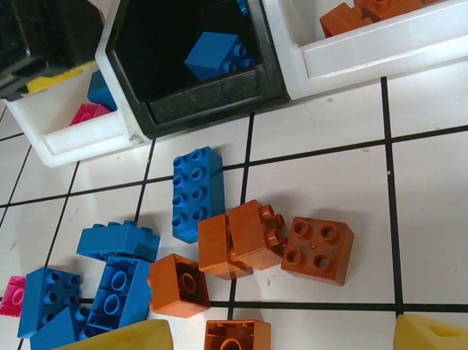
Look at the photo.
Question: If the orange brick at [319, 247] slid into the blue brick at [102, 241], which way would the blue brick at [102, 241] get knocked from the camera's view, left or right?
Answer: Left

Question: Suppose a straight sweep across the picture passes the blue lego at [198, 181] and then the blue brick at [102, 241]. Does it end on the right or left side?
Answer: Left

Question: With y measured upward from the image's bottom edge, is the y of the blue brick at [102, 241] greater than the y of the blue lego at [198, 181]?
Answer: No

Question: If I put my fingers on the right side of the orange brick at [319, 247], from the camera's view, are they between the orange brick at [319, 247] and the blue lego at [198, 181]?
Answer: No

